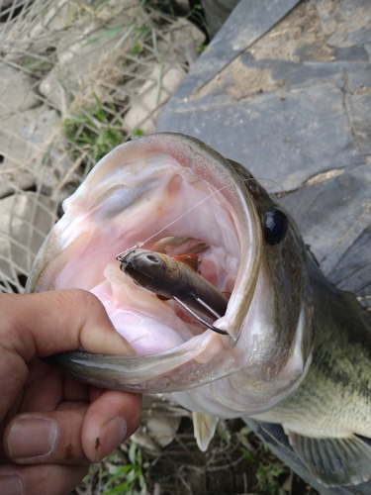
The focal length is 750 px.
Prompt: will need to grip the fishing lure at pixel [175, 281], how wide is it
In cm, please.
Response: 1.9 centimeters.

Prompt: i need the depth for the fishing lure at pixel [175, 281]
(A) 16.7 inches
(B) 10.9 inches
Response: B

